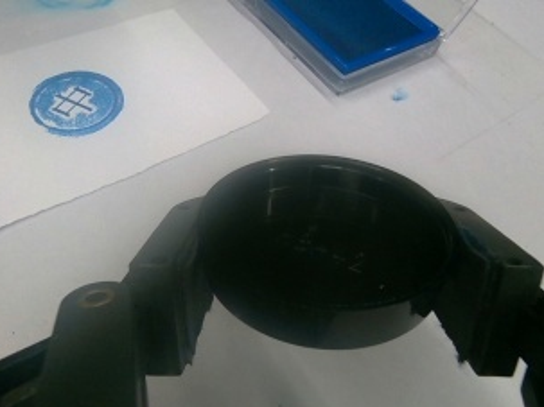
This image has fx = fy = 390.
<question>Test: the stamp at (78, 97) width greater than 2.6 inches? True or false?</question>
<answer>False</answer>
